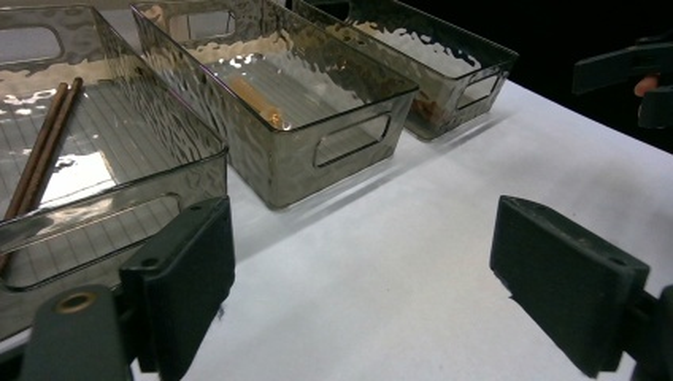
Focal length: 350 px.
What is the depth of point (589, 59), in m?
0.276
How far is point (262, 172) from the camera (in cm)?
25.8
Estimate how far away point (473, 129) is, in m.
0.420
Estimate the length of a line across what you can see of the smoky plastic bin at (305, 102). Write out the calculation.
True size ≈ 26.8 cm
Edges: (139, 27), (372, 162)
Size in the image = √((372 - 139)² + (162 - 27)²) = 269 px
